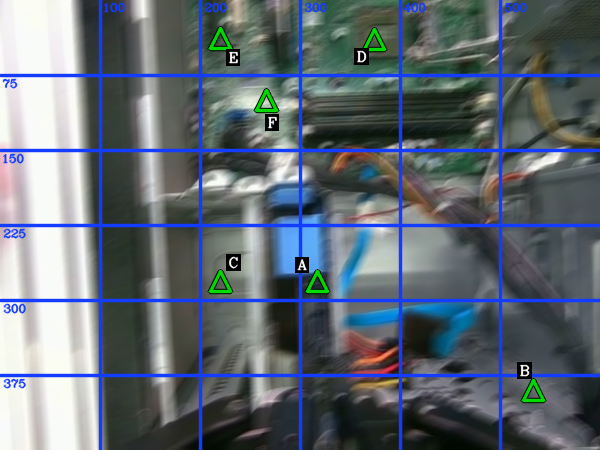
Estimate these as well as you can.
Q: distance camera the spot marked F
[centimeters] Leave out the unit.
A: 30.4
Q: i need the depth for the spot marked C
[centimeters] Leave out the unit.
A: 31.9
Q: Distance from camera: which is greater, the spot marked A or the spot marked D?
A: spot marked D
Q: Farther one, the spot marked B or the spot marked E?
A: spot marked E
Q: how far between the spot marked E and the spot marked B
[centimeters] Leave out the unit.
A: 33.6
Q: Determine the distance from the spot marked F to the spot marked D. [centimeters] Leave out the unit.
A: 10.3
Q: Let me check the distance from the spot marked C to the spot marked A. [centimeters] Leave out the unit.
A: 16.7
